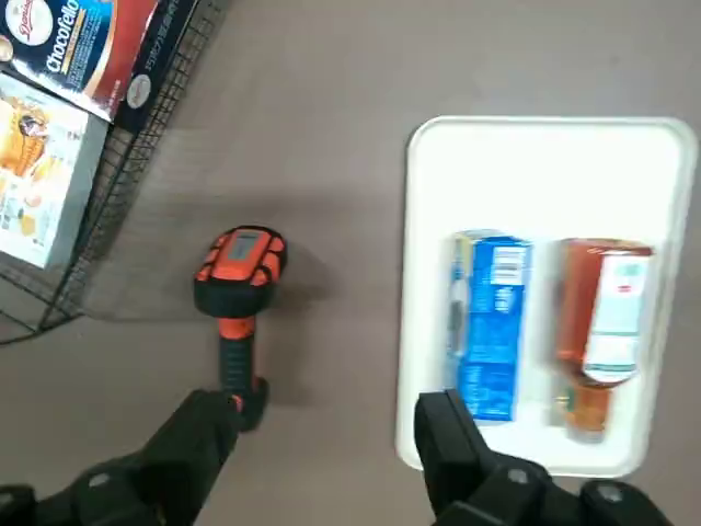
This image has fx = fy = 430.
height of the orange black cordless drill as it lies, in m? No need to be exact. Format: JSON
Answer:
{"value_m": 0.09}
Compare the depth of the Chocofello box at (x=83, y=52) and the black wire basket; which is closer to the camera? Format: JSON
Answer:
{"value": "Chocofello box"}
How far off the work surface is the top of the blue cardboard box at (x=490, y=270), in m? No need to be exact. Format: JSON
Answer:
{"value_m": 0.06}
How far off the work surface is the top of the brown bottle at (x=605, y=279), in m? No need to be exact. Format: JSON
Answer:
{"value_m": 0.06}
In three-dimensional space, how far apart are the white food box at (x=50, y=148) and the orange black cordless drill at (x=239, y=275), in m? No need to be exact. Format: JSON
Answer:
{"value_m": 0.21}
